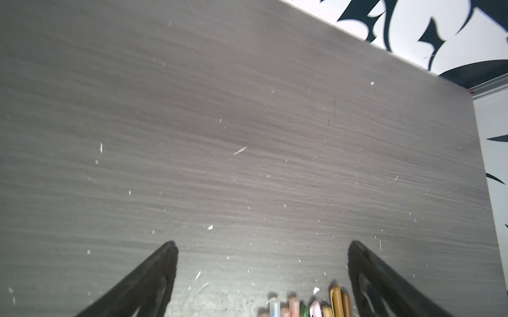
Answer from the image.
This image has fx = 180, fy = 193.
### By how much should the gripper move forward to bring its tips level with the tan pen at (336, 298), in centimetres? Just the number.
8.7

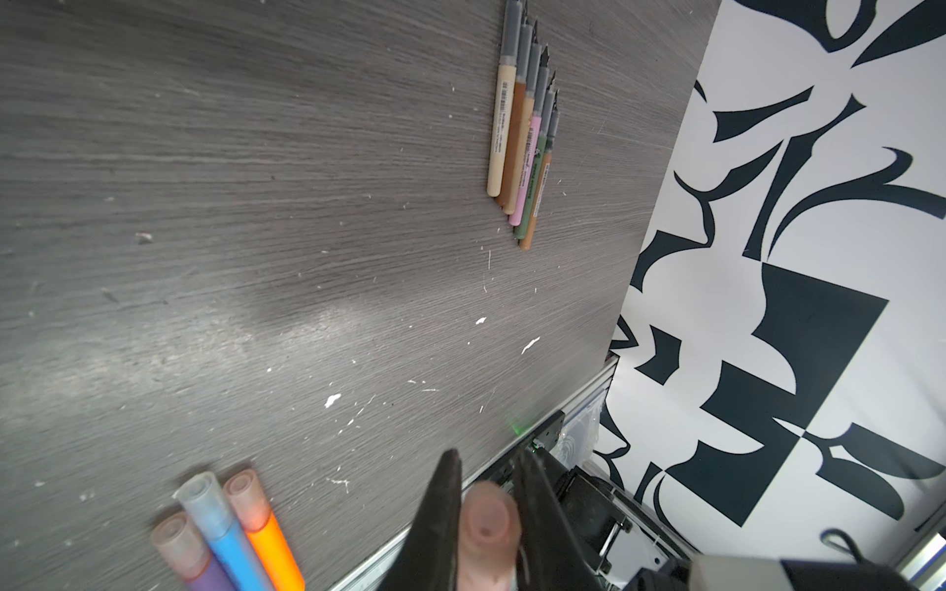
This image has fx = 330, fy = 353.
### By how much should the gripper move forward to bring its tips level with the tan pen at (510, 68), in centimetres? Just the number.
18.7

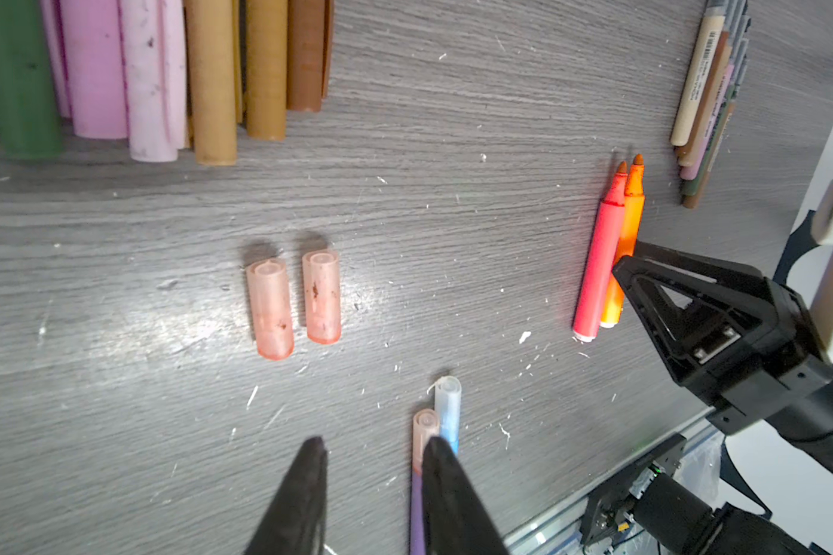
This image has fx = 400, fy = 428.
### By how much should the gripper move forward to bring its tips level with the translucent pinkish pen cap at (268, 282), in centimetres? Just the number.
6.5

